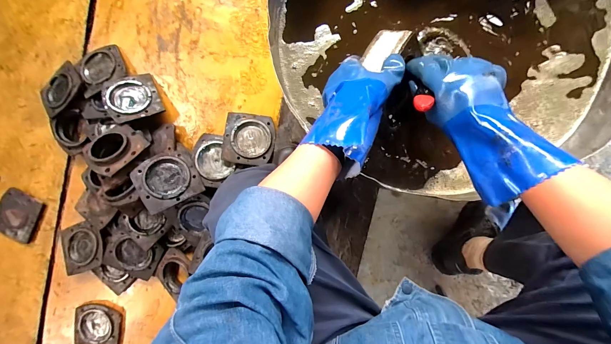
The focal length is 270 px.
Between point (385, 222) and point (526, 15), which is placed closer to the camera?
point (526, 15)

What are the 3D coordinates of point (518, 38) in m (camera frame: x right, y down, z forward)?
(0.364, -0.228, 0.466)

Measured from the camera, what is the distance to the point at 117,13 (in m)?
0.92

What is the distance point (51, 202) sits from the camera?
1.07 metres

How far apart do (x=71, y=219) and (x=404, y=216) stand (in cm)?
123.7

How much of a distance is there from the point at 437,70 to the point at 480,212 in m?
0.51

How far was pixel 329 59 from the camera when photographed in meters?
0.50

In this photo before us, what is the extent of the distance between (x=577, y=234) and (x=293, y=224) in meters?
0.27

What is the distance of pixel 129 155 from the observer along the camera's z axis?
0.78m

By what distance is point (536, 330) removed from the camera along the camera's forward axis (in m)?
0.38

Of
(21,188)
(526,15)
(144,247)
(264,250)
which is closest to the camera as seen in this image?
(264,250)

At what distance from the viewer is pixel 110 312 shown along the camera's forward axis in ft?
3.33

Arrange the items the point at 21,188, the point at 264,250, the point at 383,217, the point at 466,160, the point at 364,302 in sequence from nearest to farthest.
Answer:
the point at 264,250, the point at 466,160, the point at 364,302, the point at 383,217, the point at 21,188

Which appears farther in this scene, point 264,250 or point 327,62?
point 327,62

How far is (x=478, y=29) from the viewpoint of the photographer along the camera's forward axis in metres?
0.47

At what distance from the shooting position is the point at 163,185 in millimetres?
775

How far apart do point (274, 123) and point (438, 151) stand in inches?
19.51

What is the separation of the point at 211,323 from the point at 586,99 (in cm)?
64.2

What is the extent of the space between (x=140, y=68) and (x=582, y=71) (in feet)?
3.74

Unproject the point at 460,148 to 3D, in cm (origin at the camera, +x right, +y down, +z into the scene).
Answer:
(19.5, -2.9, 34.3)

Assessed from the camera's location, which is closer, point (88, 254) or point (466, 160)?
point (466, 160)

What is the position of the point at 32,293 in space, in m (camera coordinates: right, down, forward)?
(-1.157, 0.513, 1.154)

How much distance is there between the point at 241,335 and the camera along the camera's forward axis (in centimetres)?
19.6
